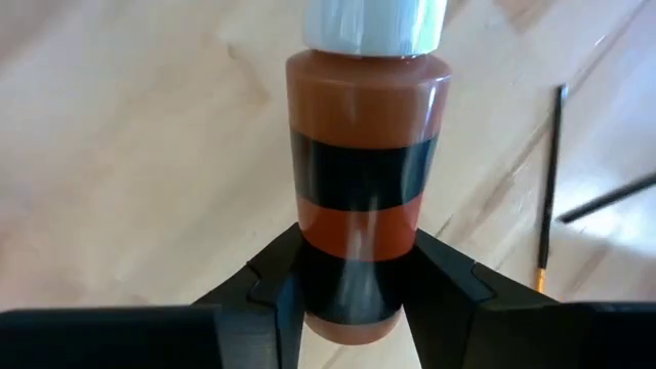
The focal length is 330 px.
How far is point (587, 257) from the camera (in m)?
0.26
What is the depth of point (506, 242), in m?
0.23
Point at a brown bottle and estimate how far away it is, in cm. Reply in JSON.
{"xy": [367, 82], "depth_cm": 6.0}
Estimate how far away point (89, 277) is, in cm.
16.1
